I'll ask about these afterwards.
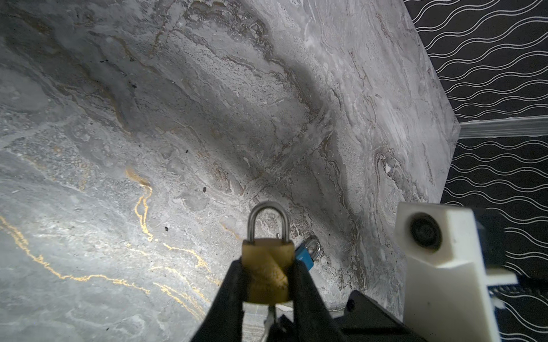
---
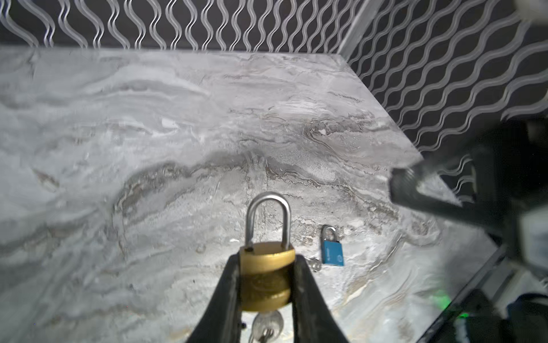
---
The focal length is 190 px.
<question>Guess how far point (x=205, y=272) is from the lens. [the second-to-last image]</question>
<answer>231 mm.</answer>
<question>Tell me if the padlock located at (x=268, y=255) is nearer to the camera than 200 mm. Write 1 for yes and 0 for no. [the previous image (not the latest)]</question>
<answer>1</answer>
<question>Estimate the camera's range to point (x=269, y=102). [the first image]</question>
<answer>264 mm.</answer>
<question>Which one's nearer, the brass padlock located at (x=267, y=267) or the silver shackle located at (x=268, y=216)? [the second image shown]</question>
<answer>The brass padlock.</answer>
